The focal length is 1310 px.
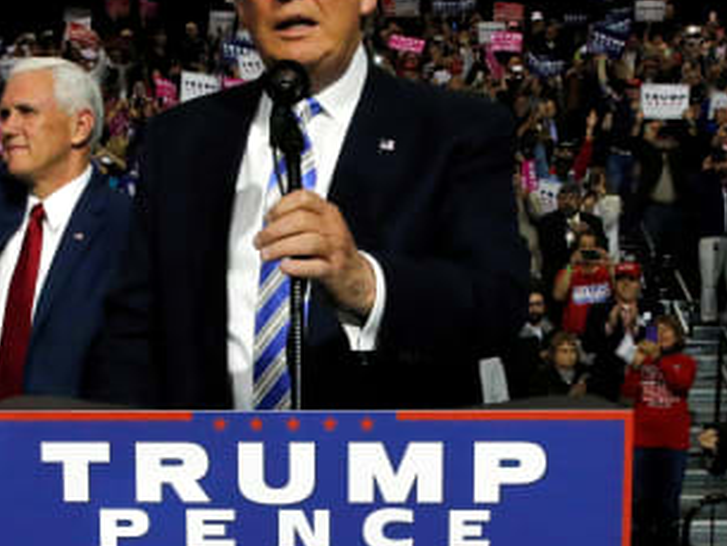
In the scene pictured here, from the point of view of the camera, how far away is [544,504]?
1.84 m

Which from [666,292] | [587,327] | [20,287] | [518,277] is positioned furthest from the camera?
[666,292]

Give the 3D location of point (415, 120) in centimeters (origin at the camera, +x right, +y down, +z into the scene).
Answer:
(9, -27, 233)

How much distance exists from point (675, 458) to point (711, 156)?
5004 millimetres

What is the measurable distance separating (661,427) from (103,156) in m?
5.35

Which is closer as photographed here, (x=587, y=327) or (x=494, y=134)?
(x=494, y=134)

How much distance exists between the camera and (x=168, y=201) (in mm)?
2355

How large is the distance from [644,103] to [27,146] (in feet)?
37.0

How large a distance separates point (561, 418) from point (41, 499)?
0.73m

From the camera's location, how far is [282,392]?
224cm

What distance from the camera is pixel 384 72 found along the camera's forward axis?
243cm

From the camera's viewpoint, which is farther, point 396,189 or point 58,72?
point 58,72

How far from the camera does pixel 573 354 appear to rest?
10.6 meters

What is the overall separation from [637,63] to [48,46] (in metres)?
8.55

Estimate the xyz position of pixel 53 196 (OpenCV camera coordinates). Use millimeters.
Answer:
(-955, -236, 3985)

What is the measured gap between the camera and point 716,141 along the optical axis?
46.4 feet

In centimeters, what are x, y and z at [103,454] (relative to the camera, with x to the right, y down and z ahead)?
(-36, 25, 180)

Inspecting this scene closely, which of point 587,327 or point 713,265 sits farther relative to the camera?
point 713,265

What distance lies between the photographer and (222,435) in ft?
5.95

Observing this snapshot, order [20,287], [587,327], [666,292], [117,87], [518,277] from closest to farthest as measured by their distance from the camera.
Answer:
[518,277] < [20,287] < [587,327] < [666,292] < [117,87]

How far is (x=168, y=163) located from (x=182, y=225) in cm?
14

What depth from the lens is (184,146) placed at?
240 centimetres

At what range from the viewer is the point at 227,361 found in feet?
7.45
